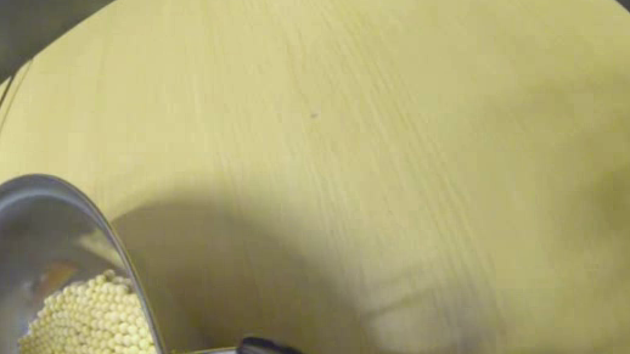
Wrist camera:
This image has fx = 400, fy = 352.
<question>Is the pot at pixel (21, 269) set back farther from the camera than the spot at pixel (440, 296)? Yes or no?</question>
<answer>Yes</answer>
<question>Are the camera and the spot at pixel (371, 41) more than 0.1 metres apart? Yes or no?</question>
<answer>Yes</answer>
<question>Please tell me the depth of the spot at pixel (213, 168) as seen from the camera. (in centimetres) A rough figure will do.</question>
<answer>Estimated at 24 centimetres.</answer>
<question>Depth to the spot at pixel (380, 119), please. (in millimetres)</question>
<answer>I'd say 217 millimetres.</answer>
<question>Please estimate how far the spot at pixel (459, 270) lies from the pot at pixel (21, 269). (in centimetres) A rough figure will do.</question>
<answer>Best guess: 26 centimetres.</answer>
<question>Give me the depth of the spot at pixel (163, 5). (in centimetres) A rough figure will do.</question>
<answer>The spot at pixel (163, 5) sits about 37 centimetres away.</answer>
